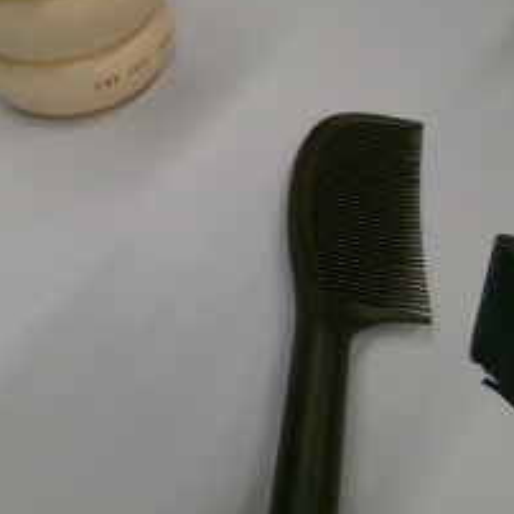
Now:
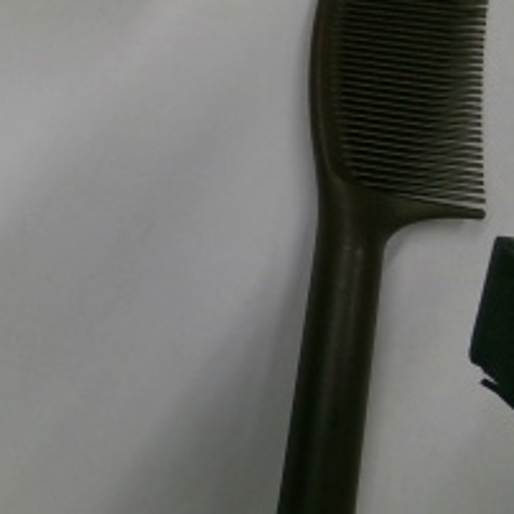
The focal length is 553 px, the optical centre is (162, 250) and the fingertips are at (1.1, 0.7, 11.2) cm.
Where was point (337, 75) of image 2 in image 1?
[309, 215]
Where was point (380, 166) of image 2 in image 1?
[348, 281]
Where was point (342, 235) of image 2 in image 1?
[316, 327]
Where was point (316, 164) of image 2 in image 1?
[294, 278]
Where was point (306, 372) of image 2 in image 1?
[287, 439]
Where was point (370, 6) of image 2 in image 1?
[333, 171]
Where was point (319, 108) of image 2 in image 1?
[295, 238]
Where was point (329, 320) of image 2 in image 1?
[306, 394]
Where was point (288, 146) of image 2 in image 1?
[270, 267]
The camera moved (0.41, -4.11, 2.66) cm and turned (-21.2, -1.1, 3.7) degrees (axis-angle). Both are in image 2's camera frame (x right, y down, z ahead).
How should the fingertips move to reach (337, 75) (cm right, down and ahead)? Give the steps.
In image 1: (309, 215)
Lens distortion: small
With the camera's turn undone = (309, 215) rotated by (21.2, 1.1, -3.7) degrees = (326, -18)
Shift in y = -18 - 75 = -93 px
Pixels from centre = -18 - 250 = -268 px
Depth = (focal length * move down - pixels from centre * move ahead) / shift = (553 * (-4.11) - (-268) * 2.66) / (-93) = (-2272.83 - (-712.88)) / (-93) = -1559.95 / (-93) = 16.8 cm
Right of the camera = (x - centre x) * depth / focal length = (337 - 162) * 16.8 / 553 = 5.3 cm
Down from the camera = (y - centre y) * depth / focal length = (75 - 250) * 16.8 / 553 = -5.3 cm
From the fingertips = (right, down, depth) - fingertips = (5.3, -5.3, 16.8) - (1.1, 0.7, 11.2) = (4.2, -6.0, 5.6) cm
Is that point where the fingertips would close? no
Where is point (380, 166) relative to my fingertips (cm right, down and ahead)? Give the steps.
In image 1: (348, 281)
Lens distortion: small
With the camera's turn undone = (348, 281) rotated by (21.2, 1.1, -3.7) degrees = (365, 56)
Shift in y = 56 - 166 = -110 px
Pixels from centre = 56 - 250 = -194 px
Depth = (focal length * move down - pixels from centre * move ahead) / shift = (553 * (-4.11) - (-194) * 2.66) / (-110) = (-2272.83 - (-516.04)) / (-110) = -1756.79 / (-110) = 16.0 cm
Right of the camera = (x - centre x) * depth / focal length = (380 - 162) * 16.0 / 553 = 6.3 cm
Down from the camera = (y - centre y) * depth / focal length = (166 - 250) * 16.0 / 553 = -2.4 cm
From the fingertips = (right, down, depth) - fingertips = (6.3, -2.4, 16.0) - (1.1, 0.7, 11.2) = (5.2, -3.1, 4.8) cm
Is that point where the fingertips would close? no
